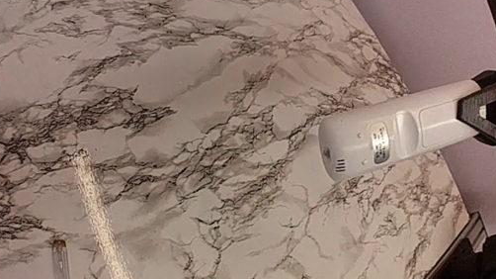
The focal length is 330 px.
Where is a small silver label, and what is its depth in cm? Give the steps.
Location: (379, 139)
Endpoints: (377, 122), (383, 163)
Size in pixels = √((383 - 377)² + (163 - 122)²) = 41 px
True size ≈ 2.7 cm
Distance = focal length · true size / size in pixels = 330 · 2.7 / 41 = 21.7 cm
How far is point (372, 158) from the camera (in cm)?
20.8
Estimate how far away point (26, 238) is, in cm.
26.2
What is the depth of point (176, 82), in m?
0.42
